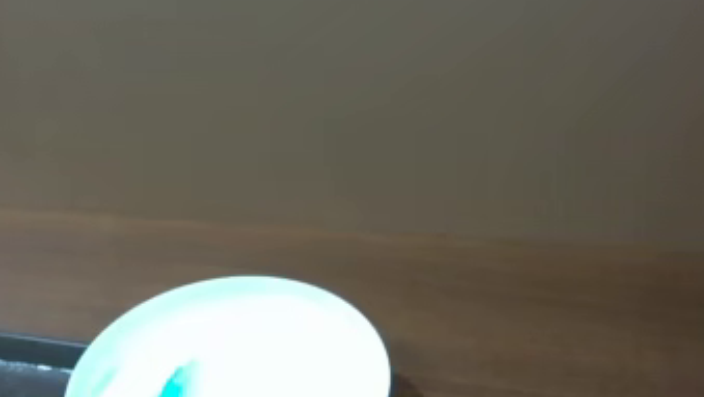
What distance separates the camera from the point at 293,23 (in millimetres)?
584

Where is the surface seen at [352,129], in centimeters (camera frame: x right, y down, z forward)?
(-0.2, -6.0, 61.1)

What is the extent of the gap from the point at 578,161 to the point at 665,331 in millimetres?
160

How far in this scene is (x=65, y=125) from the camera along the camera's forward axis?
0.657 metres

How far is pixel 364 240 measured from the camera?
0.625 metres

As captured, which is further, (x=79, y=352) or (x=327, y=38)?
(x=327, y=38)

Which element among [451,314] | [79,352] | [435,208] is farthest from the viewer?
[435,208]

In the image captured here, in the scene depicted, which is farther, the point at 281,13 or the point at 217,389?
the point at 281,13

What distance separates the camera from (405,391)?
41.7 cm

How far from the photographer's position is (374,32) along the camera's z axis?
1.890 feet

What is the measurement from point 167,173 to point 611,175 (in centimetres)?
40.0

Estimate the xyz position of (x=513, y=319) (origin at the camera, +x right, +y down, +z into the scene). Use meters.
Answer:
(0.114, 0.087, 0.499)

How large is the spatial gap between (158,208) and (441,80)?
305mm

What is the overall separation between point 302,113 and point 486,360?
10.93 inches

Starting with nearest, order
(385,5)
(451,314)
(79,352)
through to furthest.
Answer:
(79,352)
(451,314)
(385,5)

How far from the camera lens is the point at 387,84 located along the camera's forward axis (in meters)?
0.591

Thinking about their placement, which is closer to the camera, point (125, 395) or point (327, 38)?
point (125, 395)

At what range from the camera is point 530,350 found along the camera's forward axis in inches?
18.21

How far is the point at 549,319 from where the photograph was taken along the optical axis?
50.0cm

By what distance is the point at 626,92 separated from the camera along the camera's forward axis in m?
0.565

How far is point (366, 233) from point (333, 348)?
243 mm

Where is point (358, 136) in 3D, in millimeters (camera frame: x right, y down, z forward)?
(3, -55, 611)
